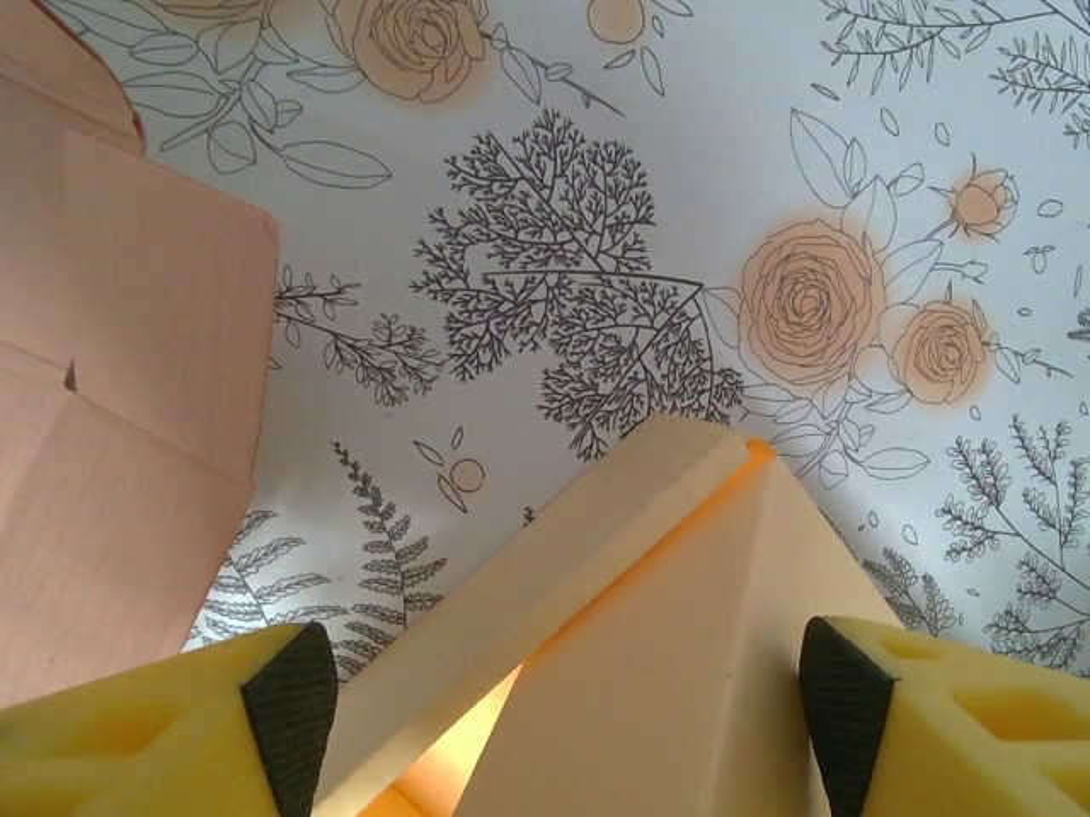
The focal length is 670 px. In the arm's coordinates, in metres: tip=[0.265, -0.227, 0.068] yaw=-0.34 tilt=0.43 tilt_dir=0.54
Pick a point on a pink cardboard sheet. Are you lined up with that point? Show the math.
Pink cardboard sheet: at (103, 392)
Spot straight below the gripper: (531, 600)
Error right in the image: about -0.067 m
Error up in the image: about 0.037 m
Image right, in the arm's axes = (cos(yaw), sin(yaw)) = (cos(-0.34), sin(-0.34)) = (0.943, -0.333)
Image up, in the arm's axes = (-sin(yaw), cos(yaw)) = (0.333, 0.943)
Move = error right * image right + error up * image up = -0.067 * (0.943, -0.333) + 0.037 * (0.333, 0.943) = (-0.051, 0.057) m
Goal = tip + move = (0.265, -0.227) + (-0.051, 0.057) = (0.214, -0.170) m
Distance to move = sqrt((-0.051)^2 + 0.057^2) = 0.076 m
Lined up (within 0.02 m)? 0.076 >= 0.02, so no
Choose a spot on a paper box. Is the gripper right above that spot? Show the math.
Paper box: at (682, 647)
Spot straight below the gripper: (531, 600)
Error right in the image: about 0.015 m
Error up in the image: about 0.001 m
Image right, in the arm's axes = (cos(yaw), sin(yaw)) = (cos(-0.34), sin(-0.34)) = (0.943, -0.333)
Image up, in the arm's axes = (-sin(yaw), cos(yaw)) = (0.333, 0.943)
Move = error right * image right + error up * image up = 0.015 * (0.943, -0.333) + 0.001 * (0.333, 0.943) = (0.014, -0.004) m
Goal = tip + move = (0.265, -0.227) + (0.014, -0.004) = (0.279, -0.231) m
Distance to move = sqrt(0.014^2 + (-0.004)^2) = 0.015 m
Lined up (within 0.02 m)? 0.015 < 0.02, so yes
